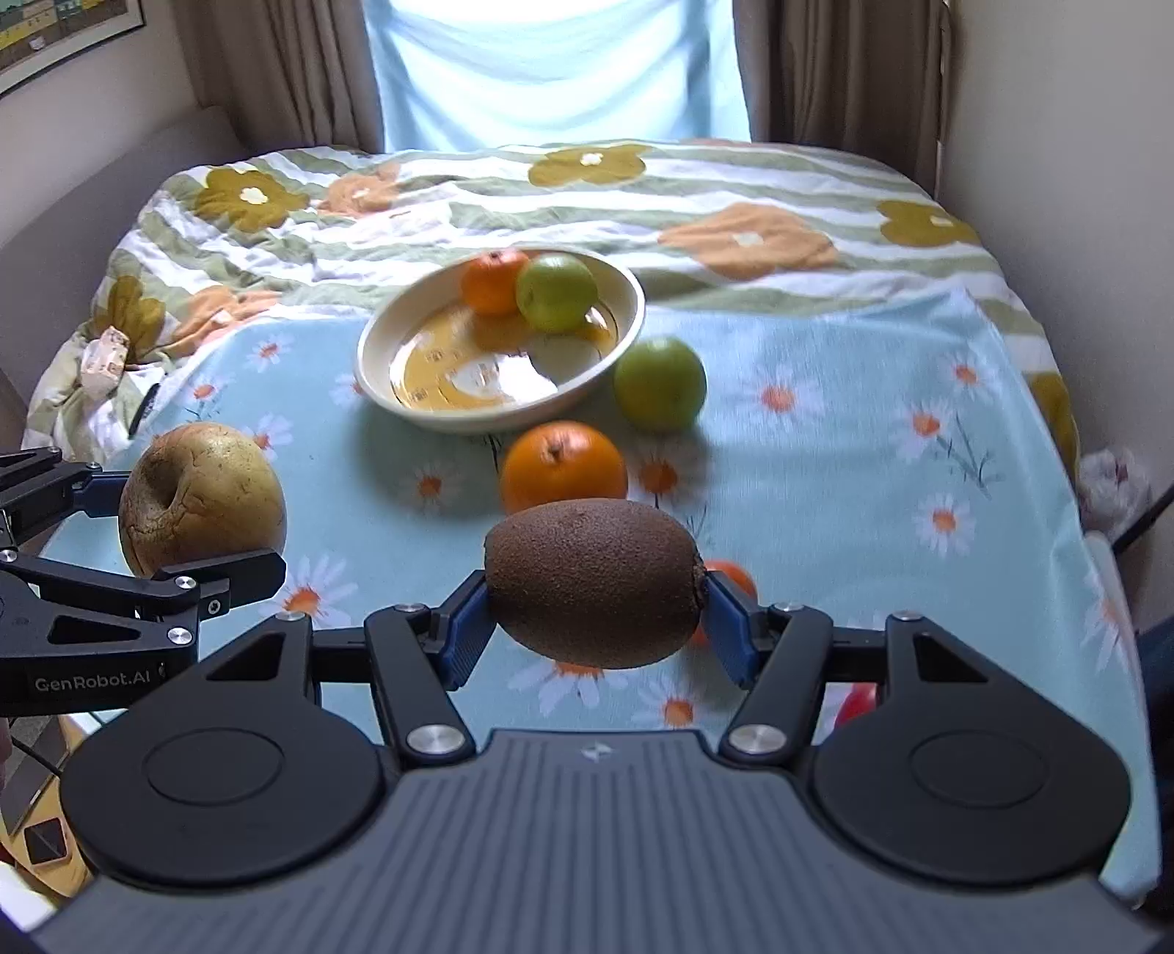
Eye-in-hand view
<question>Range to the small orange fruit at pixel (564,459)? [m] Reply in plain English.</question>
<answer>The z-distance from the camera to the small orange fruit at pixel (564,459) is 0.247 m.</answer>
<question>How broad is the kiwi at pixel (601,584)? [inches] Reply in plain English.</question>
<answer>A grasp on the kiwi at pixel (601,584) requires a jaw opening of about 2.0 in.</answer>
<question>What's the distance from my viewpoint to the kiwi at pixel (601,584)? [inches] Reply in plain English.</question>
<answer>In camera coordinates, the kiwi at pixel (601,584) has a depth of 4.8 in.</answer>
